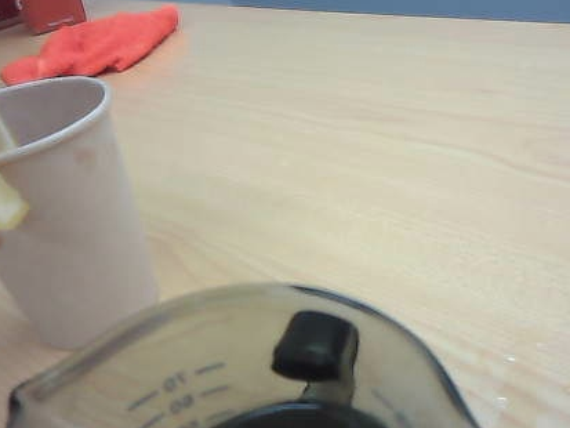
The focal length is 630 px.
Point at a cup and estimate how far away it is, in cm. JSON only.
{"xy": [75, 267], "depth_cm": 23.6}
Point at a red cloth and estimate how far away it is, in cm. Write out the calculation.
Location: (93, 46)
Opposite edges: (1, 71), (174, 28)
Size in pixels = √((174 − 1)² + (71 − 28)²) = 178 px
Real size ≈ 16.9 cm
Distance from the camera = focal length × real size / size in pixels = 630 × 16.9 / 178 = 59.8 cm
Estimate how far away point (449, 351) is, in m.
0.225
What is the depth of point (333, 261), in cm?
28.2
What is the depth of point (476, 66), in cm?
44.2
